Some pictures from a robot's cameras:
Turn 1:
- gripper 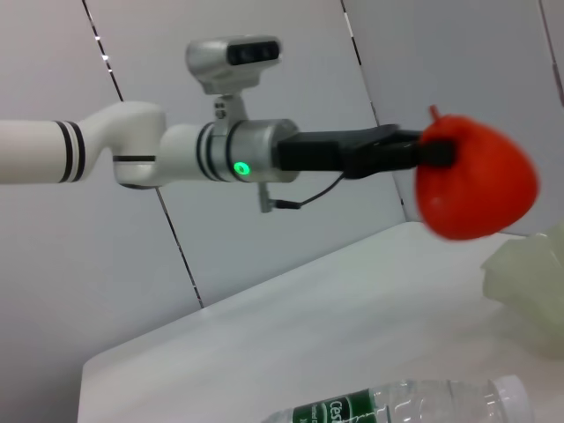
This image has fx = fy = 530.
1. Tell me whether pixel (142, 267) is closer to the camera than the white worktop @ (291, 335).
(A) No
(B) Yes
(A)
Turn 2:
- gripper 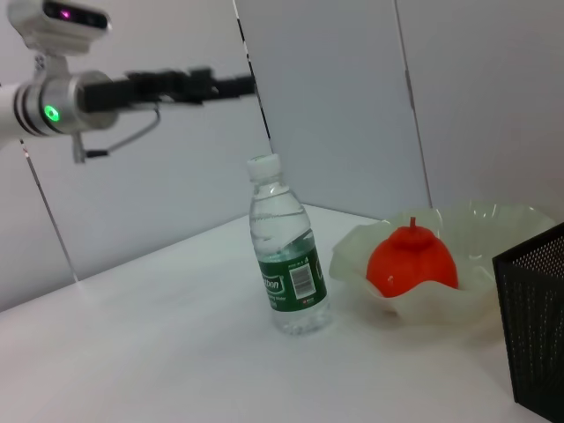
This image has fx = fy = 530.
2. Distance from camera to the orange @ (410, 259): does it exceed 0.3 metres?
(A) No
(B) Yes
(B)
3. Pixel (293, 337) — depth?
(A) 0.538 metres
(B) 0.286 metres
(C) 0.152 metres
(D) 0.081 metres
(A)
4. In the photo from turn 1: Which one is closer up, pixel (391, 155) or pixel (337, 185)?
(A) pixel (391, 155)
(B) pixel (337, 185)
(A)
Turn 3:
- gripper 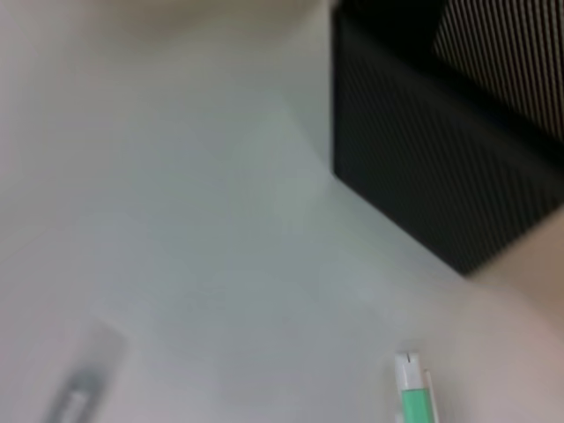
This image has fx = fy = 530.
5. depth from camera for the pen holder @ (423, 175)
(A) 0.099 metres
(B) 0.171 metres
(B)
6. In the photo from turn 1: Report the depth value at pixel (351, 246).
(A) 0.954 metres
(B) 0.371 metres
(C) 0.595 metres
(A)
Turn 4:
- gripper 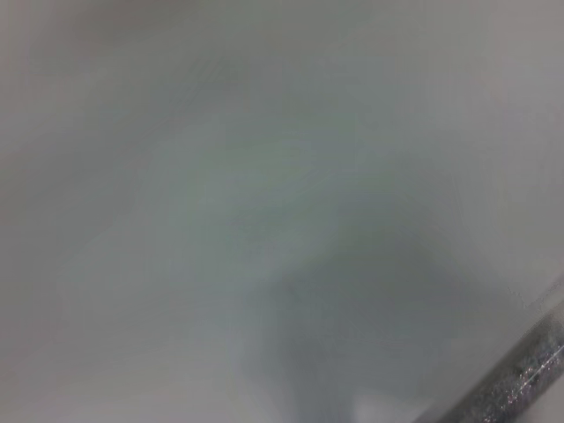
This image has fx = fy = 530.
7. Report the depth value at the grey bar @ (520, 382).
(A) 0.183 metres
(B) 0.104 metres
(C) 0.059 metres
(A)
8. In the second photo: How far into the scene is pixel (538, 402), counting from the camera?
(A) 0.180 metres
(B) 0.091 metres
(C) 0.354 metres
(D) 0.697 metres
(C)
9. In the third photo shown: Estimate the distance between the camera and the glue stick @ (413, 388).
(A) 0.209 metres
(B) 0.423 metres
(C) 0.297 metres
(A)
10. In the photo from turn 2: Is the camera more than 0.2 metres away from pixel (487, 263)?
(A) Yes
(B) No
(A)
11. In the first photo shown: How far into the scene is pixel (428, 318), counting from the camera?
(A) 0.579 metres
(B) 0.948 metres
(A)
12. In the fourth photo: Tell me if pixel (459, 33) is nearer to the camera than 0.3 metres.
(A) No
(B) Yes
(B)
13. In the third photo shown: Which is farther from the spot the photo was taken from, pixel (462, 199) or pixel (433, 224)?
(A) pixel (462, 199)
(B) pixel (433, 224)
(B)
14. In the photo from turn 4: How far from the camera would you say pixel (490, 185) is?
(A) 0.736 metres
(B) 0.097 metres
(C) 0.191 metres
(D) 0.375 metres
(C)
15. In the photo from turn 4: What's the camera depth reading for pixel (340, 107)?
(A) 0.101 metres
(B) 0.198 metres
(B)
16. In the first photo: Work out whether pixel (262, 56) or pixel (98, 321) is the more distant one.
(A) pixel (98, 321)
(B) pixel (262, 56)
(A)
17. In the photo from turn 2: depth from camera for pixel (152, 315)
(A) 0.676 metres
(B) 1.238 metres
(A)
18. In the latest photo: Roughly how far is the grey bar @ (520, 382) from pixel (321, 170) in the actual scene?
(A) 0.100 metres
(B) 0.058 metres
(A)
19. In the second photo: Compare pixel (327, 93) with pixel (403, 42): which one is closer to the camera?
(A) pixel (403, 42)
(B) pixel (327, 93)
(A)
